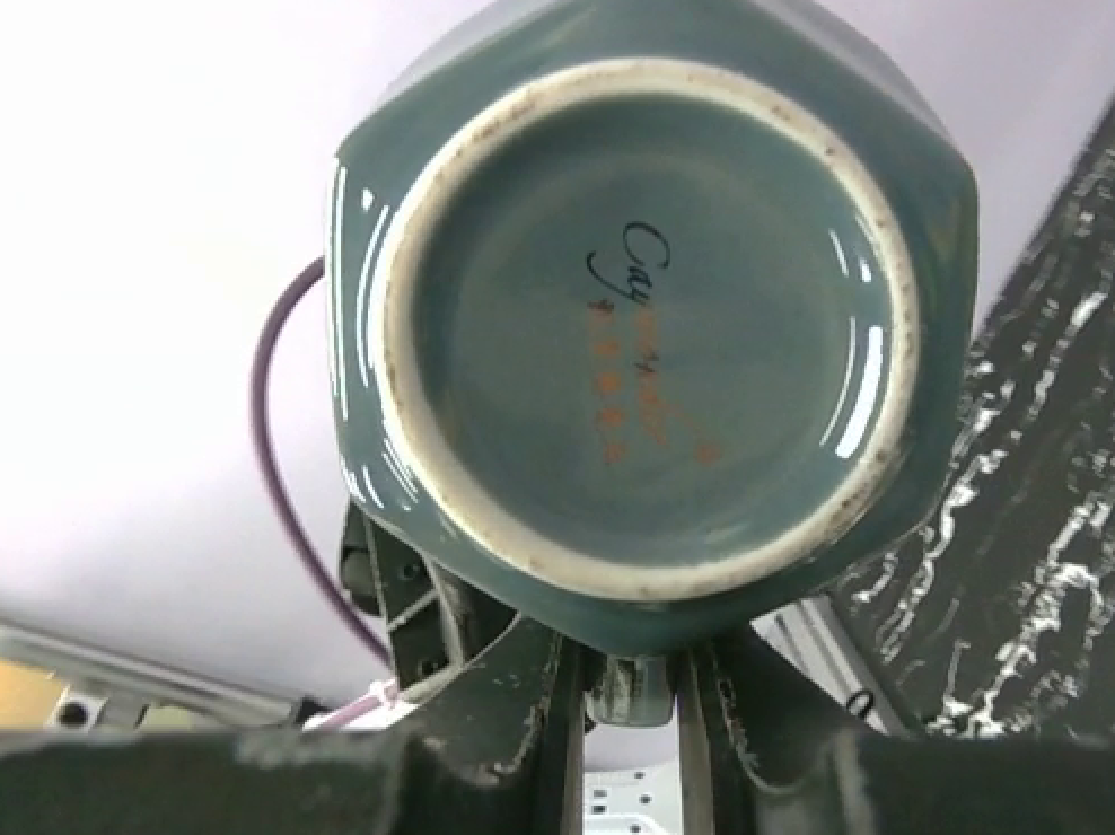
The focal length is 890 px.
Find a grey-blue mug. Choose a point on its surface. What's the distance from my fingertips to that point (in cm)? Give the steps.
Where the fingertips would meet: at (637, 569), depth ≈ 14.9 cm
Grey-blue mug: at (651, 224), depth ≈ 7.6 cm
Forward = object depth - fingertip depth = 7.6 - 14.9 = -7.3 cm
Right of the fingertips ≈ 0.2 cm
Down from the fingertips ≈ -3.9 cm
Straight-line distance = √(forward² + right² + down²) = √((-7.3)² + 0.2² + (-3.9)²) = 8.3 cm
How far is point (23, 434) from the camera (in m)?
0.697
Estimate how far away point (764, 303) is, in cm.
7.8
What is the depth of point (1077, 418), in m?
0.584
